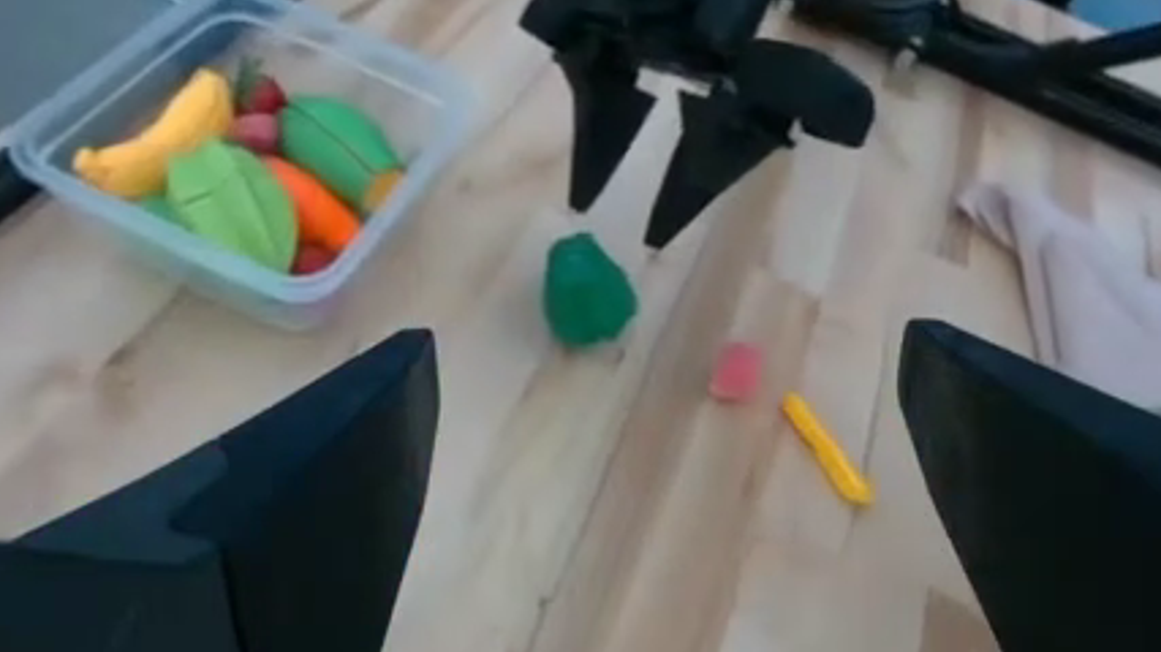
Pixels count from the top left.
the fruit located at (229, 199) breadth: 6.4 cm
